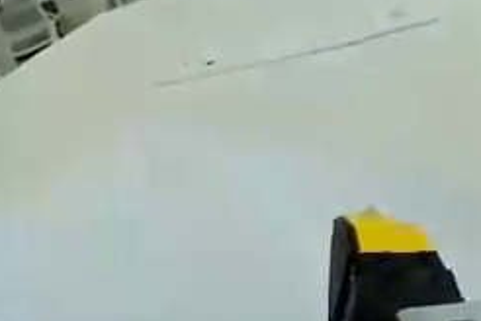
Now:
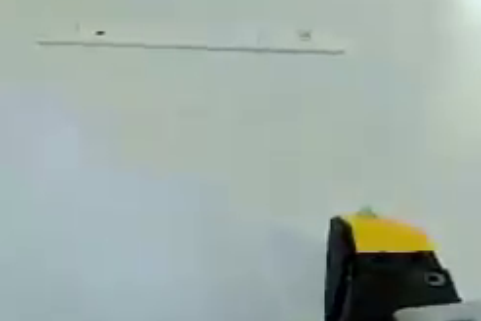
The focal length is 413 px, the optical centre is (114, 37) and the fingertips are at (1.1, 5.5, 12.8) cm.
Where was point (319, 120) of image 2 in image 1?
[426, 93]
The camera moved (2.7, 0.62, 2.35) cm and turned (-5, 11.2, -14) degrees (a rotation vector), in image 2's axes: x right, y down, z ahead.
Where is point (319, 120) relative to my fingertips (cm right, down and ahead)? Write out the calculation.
Match in image 1: (426, 93)
Lens distortion: too large to triangulate
Estimated depth ≈ 22.6 cm
Right of the camera ≈ 12.5 cm
Down from the camera ≈ 5.1 cm
From the fingertips = (right, down, depth) − fingertips = (12.5, 5.1, 22.6) − (1.1, 5.5, 12.8) = (11.4, -0.4, 9.8) cm
Between the fingers? no
